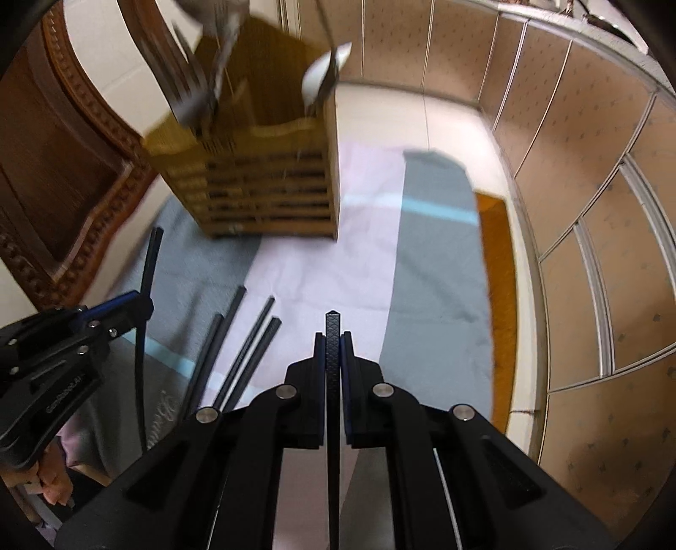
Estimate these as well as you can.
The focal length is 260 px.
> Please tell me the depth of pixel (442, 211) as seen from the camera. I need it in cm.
22.9
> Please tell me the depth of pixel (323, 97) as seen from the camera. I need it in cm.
12.2
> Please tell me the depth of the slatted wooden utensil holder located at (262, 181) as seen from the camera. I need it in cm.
17.4
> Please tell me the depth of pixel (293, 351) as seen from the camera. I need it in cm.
18.6
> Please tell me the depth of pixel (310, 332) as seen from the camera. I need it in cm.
19.2
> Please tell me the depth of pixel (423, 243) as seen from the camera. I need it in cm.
21.6
